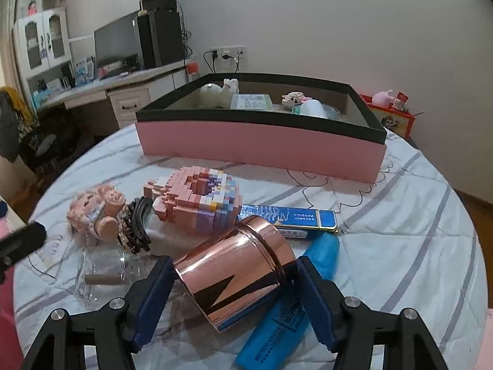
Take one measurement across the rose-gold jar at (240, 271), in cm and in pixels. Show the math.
Actual span ≈ 3.9 cm
Opposite edges: (217, 236), (262, 303)
Apparent span = √((262 − 217)² + (303 − 236)²) = 81 px
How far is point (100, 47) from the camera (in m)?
1.155
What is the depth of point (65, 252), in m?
0.148
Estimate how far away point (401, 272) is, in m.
0.117
